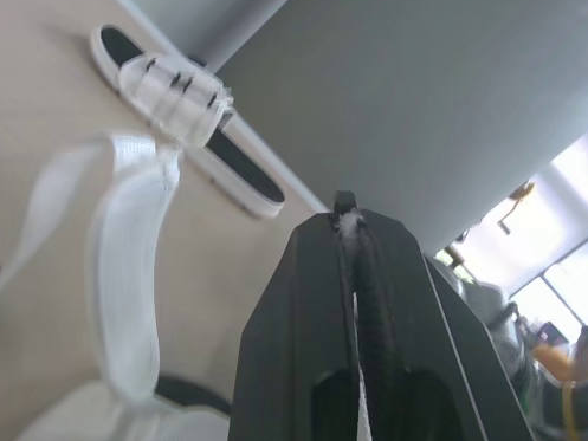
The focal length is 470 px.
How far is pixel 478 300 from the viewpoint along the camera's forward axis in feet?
1.200

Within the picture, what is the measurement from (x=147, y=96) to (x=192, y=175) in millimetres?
87

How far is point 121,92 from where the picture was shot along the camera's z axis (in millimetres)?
446

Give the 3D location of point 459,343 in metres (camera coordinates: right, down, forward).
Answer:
(0.022, 0.016, 0.062)

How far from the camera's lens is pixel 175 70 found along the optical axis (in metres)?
0.449

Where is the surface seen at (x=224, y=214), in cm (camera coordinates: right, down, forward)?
(-6.9, -0.6, 46.4)

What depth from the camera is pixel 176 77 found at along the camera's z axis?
44.8 cm

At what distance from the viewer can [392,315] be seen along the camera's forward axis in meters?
0.064

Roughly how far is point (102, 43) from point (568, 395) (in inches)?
21.00

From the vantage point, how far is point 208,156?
47.8 centimetres

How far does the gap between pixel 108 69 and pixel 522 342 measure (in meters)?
0.438

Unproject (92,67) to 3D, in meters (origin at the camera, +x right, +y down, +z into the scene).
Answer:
(-0.200, -0.152, 0.461)

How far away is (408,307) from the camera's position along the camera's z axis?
65mm

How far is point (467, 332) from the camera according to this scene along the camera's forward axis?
0.208 feet

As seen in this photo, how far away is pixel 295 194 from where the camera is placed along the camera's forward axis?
2.395ft
